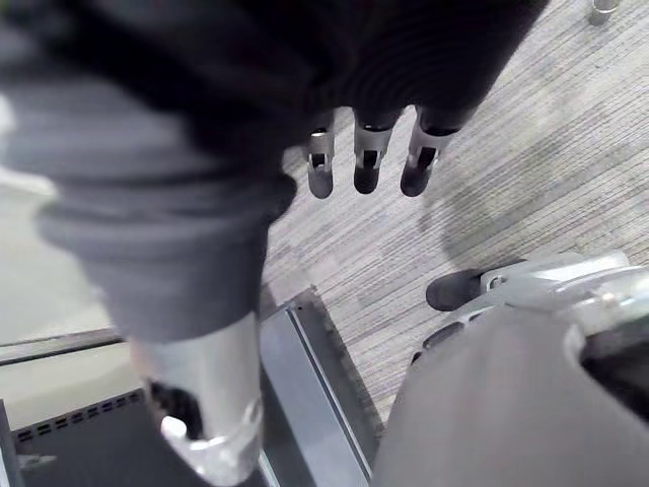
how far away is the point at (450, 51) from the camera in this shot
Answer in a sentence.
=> From where the picture was taken, the point at (450, 51) is about 66 millimetres away.
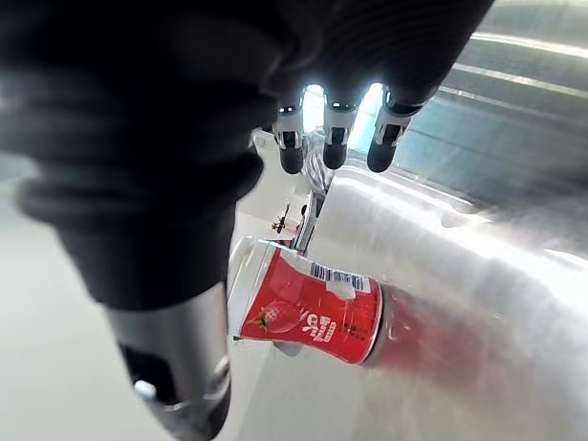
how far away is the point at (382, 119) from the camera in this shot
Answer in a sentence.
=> From where the picture was taken, the point at (382, 119) is about 137 millimetres away.
